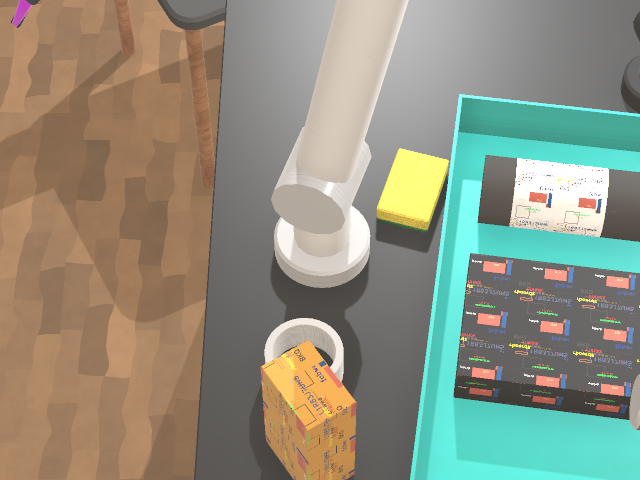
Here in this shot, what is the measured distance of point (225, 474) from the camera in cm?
175.6

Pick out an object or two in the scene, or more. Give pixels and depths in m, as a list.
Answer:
- sponge (412, 190): 1.960 m

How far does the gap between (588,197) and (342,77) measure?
435mm

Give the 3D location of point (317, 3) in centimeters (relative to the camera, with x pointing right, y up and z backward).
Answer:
(-0.4, 34.3, -219.0)

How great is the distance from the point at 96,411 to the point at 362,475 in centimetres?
93.4

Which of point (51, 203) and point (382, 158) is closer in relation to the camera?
point (382, 158)

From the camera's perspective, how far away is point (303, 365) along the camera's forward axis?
1640mm

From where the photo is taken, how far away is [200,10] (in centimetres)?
249.3

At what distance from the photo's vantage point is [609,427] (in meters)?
1.786

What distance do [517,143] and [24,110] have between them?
49.96 inches

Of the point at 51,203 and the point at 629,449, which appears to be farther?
the point at 51,203

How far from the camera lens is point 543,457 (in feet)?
5.785

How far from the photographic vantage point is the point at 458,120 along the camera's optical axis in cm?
196.5

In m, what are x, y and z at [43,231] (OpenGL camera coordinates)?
(-0.513, 0.016, -2.802)

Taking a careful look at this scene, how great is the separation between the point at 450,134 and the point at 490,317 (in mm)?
339

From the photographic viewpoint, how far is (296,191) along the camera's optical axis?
1.766 m

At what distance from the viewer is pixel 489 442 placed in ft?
5.823
